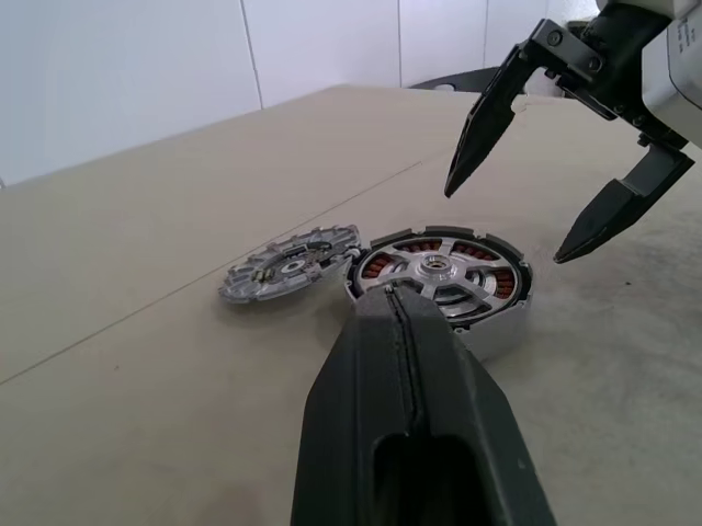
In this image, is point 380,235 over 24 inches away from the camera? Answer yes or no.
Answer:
No
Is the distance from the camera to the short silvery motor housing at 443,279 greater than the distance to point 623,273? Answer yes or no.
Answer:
No
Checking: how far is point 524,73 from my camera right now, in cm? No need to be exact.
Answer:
19
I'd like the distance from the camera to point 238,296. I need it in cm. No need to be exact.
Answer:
25
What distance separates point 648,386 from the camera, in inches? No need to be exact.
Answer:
7
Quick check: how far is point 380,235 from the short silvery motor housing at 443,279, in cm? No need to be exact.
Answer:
11
